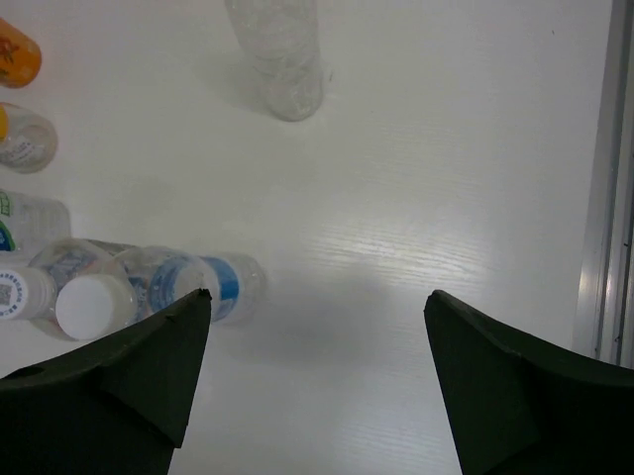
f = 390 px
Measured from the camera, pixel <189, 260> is 24.8 centimeters away.
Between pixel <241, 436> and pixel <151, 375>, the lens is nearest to pixel <151, 375>.
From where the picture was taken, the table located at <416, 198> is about 39.3 centimeters away.
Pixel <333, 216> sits 39.9 centimeters from the camera.
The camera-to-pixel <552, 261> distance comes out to 37.8 centimeters.
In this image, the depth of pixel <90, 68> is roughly 43.3 centimeters.
